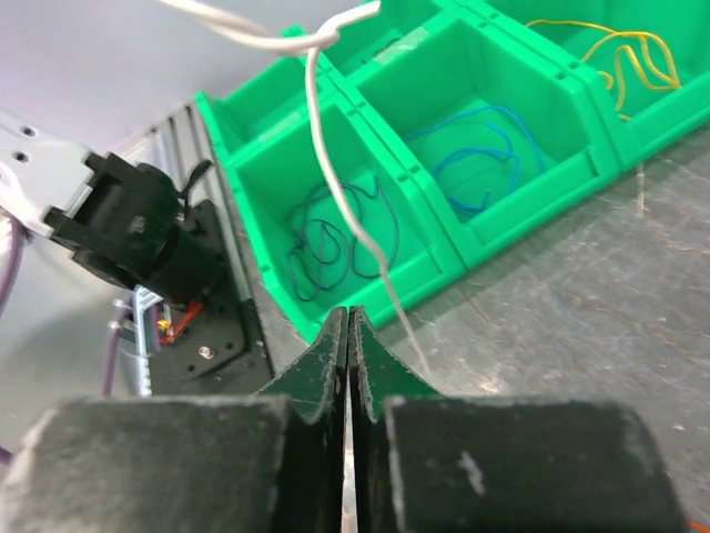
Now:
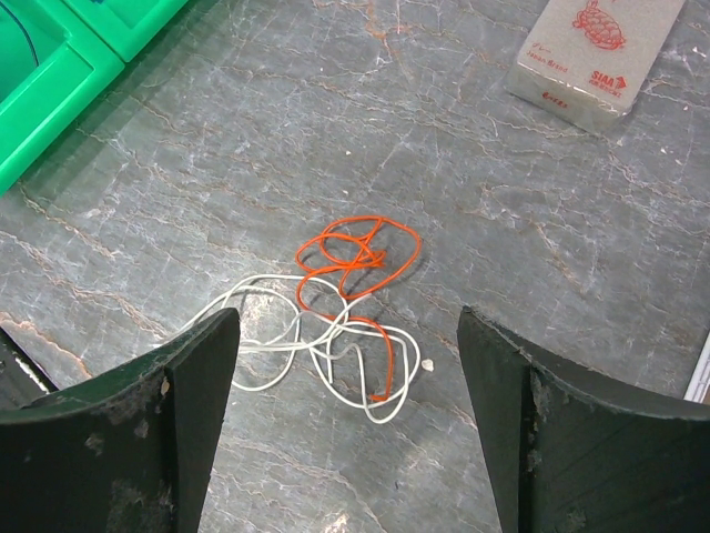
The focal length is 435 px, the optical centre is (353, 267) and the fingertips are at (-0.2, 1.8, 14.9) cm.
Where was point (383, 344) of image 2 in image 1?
out of view
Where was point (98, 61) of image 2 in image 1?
[447, 268]
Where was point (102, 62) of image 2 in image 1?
[449, 267]
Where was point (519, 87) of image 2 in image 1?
out of view
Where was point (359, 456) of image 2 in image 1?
out of view
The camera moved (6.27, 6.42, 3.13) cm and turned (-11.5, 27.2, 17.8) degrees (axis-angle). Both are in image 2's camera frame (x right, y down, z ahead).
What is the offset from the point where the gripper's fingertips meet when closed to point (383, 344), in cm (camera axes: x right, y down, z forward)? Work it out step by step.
In image 1: out of view, so can't triangulate
Estimated depth ≈ 24.3 cm
Right of the camera = (x - centre x) · depth / focal length = (383 - 353) · 24.3 / 435 = 1.7 cm
Down from the camera = (y - centre y) · depth / focal length = (344 - 267) · 24.3 / 435 = 4.3 cm
Offset = (right, down, depth) - fingertips = (1.7, 4.3, 24.3) - (-0.2, 1.8, 14.9) = (1.9, 2.5, 9.4) cm
Would the fingertips close on that exact spot? no
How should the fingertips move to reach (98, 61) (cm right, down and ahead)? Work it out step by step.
In image 1: (447, 268)
Lens distortion: small
Without the rotation = (447, 268) rotated by (11.5, -27.2, -17.8) degrees = (220, 182)
Parallax in x = 220 - 98 = 122 px
Pixels from centre = 220 - 353 = -133 px
Depth = (focal length · move right - pixels from centre · move ahead) / parallax = (435 · 6.27 - (-133) · 3.13) / 122 = (2727.45 - (-416.29)) / 122 = 3143.74 / 122 = 25.8 cm
Right of the camera ≈ -15.3 cm
Down from the camera ≈ -12.4 cm
Offset = (right, down, depth) - fingertips = (-15.3, -12.4, 25.8) - (-0.2, 1.8, 14.9) = (-15.1, -14.2, 10.9) cm
Would the fingertips close on that exact spot? no
